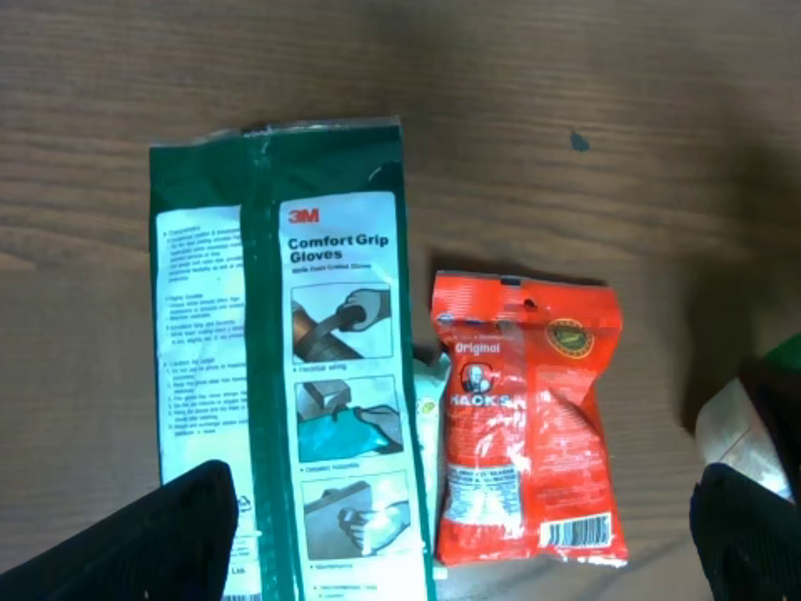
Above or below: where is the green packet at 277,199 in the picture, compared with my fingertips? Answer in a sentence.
In the picture, the green packet at 277,199 is above the fingertips.
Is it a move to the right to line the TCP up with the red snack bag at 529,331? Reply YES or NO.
YES
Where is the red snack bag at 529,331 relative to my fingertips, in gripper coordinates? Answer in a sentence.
Move 3.8cm right, 7.5cm down and 19.3cm forward.
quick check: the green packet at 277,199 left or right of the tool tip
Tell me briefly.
Left for the green packet at 277,199.
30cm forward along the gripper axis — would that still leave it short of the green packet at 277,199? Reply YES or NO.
NO
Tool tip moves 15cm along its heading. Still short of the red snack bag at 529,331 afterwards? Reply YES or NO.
YES
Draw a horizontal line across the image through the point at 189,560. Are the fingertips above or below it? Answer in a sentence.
In the image, the fingertips are above the point at 189,560.
